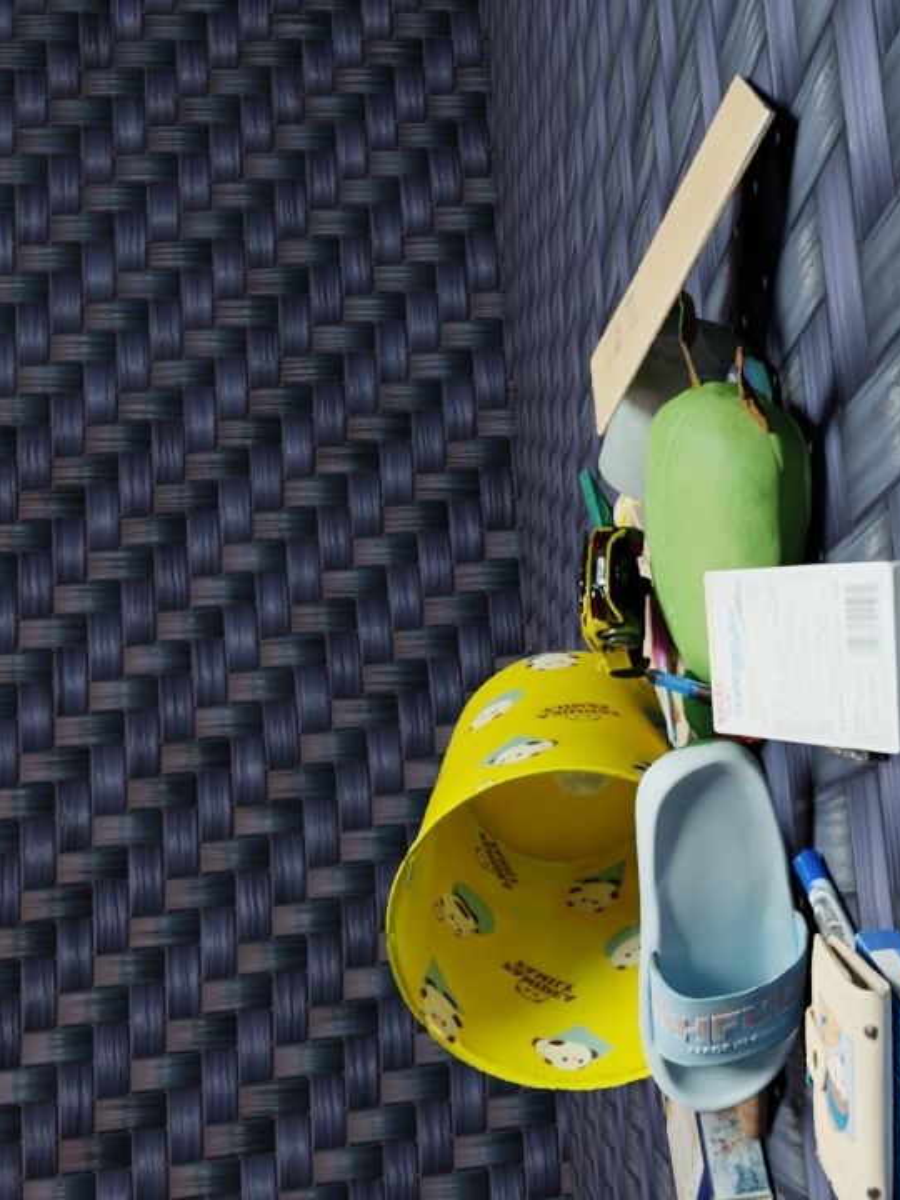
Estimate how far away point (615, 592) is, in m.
0.926
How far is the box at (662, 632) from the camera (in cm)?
102.8
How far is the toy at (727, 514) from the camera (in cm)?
87.4
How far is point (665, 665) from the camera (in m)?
0.905
